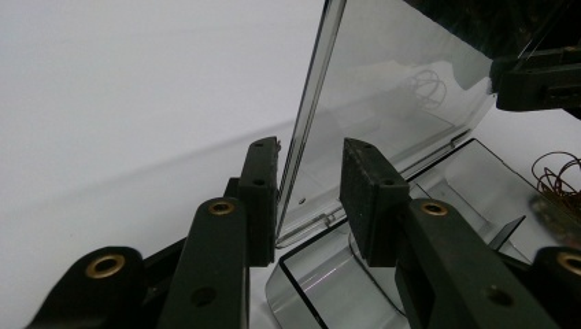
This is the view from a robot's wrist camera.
From the camera's point of view, is point column 225, row 55 more than 0.5 m away? Reply YES or NO.
NO
What's the depth of point column 226, row 56 in this frame? Report lengths in meters. Round it.
~0.28 m
Roughly how far is point column 215, row 167 from point column 365, row 292 in the actual scene? Report lengths in meters. Round it.
~0.12 m
Do you think point column 50, row 113 or point column 491, row 119 is closer to the camera?
point column 50, row 113
How distant is point column 225, row 55 from point column 491, row 119? Report lengths in meters. Round it.
~0.31 m
Depth-wise, which is further back, point column 215, row 167 or point column 365, row 292?
point column 215, row 167
